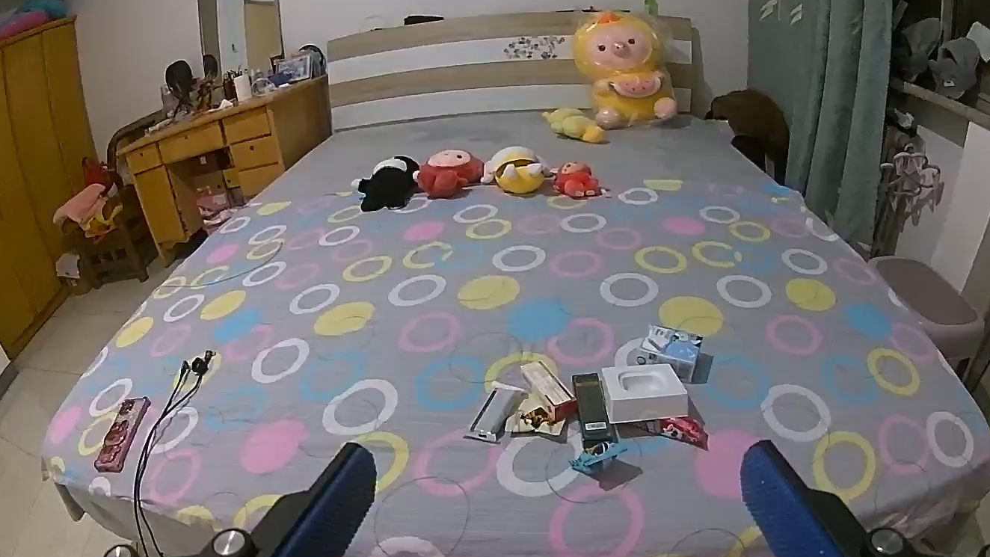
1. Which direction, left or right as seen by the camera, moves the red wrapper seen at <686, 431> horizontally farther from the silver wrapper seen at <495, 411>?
right
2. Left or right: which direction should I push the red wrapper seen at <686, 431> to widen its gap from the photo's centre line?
right
